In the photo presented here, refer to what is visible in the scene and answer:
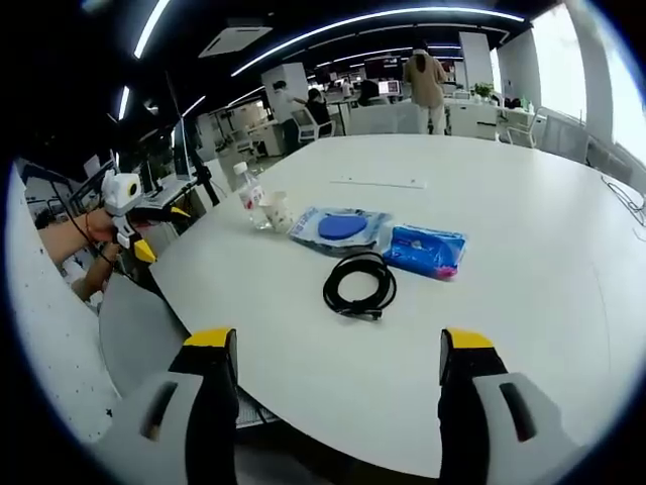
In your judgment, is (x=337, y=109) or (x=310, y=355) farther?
(x=337, y=109)

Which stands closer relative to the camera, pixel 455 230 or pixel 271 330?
pixel 271 330

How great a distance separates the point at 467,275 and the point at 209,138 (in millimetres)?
5885

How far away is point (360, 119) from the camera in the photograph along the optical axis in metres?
1.196

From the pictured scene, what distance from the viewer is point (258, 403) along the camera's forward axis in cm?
20.4

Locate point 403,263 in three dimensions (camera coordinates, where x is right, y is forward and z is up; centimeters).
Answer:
(11.4, 33.8, -4.6)

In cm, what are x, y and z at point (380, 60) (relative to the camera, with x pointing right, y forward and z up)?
(71.7, 246.2, 276.2)

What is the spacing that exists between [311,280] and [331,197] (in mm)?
292

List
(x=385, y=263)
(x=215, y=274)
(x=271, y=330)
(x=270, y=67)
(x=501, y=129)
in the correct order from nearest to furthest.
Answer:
(x=271, y=330), (x=385, y=263), (x=215, y=274), (x=501, y=129), (x=270, y=67)

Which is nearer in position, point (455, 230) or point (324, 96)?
point (455, 230)

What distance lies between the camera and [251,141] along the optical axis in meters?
4.254

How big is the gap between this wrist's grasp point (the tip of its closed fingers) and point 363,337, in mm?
162

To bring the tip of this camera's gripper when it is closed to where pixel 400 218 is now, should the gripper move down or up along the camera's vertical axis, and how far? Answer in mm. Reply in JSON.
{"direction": "up", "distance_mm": 91}

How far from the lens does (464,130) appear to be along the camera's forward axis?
93.18 inches

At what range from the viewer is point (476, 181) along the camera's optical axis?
1.657ft

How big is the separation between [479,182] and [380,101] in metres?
2.338

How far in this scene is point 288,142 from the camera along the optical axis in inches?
142.82

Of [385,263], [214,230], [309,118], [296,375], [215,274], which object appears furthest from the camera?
[309,118]

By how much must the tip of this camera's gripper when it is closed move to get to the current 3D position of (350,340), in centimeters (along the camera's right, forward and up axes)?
(1.1, 13.7, -8.7)

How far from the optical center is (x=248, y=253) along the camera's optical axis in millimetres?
474

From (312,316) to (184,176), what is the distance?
81.1 centimetres

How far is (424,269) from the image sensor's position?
31.8 cm

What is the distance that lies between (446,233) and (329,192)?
36.5cm

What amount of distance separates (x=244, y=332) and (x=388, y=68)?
3.685 m

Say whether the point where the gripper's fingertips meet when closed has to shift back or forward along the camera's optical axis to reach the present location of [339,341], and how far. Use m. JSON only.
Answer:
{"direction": "forward", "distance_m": 0.139}

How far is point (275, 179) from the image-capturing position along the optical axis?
83.6 cm

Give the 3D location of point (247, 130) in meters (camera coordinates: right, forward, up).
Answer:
(-2.025, 4.259, 2.438)
